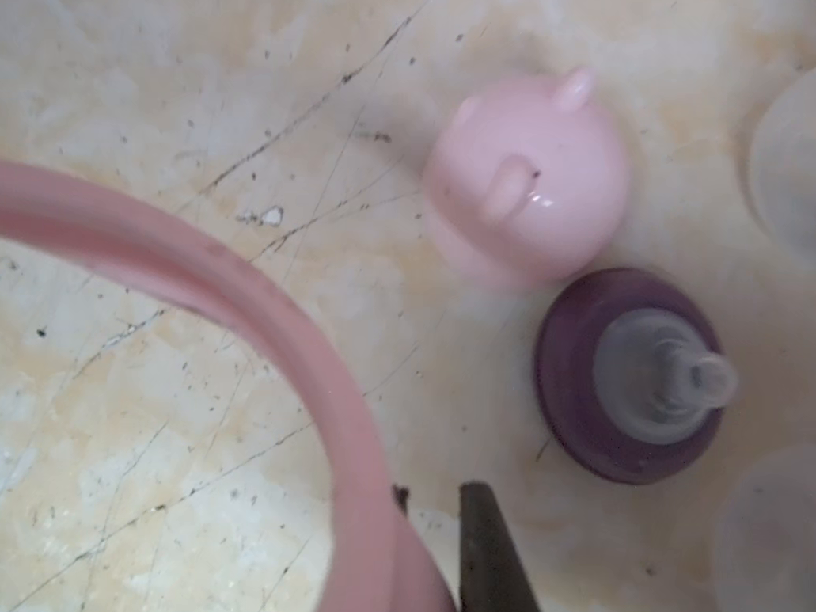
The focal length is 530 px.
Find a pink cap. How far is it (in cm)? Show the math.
Pixel: (526, 176)
Endpoints: (491, 86), (556, 280)
Span in pixels = sqrt((556 - 491)^2 + (280 - 86)^2) = 205 px
Actual span ≈ 6.0 cm
Distance from the camera = focal length * actual span / span in pixels = 530 * 6.0 / 205 = 15.5 cm
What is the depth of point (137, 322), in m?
0.175
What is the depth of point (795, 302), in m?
0.212
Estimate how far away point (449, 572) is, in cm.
17.3
